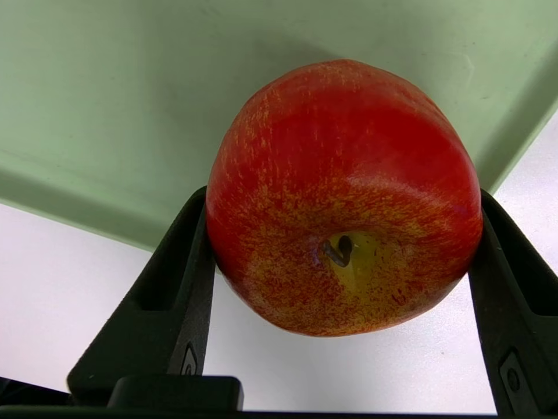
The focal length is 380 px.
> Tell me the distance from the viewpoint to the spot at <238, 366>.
Around 0.219 metres
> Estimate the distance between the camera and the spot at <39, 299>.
Around 0.202 metres
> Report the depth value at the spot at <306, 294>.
Around 0.093 metres
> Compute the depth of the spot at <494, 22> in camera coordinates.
Around 0.123 metres
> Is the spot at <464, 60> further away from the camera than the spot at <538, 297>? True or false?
True
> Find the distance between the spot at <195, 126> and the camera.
Around 0.149 metres
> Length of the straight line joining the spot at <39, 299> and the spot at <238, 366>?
Around 0.111 metres
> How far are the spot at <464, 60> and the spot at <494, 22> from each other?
Around 0.014 metres
